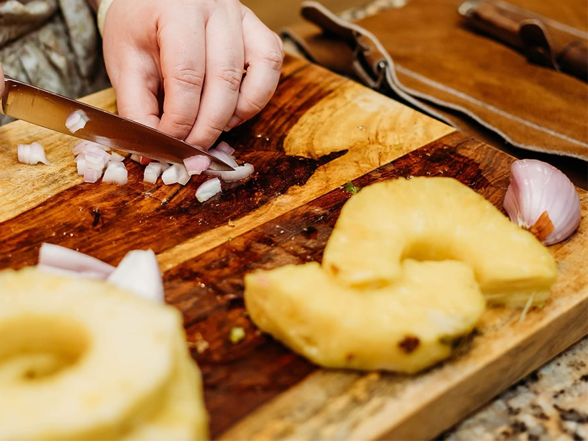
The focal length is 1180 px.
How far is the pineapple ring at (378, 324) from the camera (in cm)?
44.1
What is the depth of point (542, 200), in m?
0.51
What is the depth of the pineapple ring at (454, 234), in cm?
47.0
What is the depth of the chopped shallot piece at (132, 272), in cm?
47.4
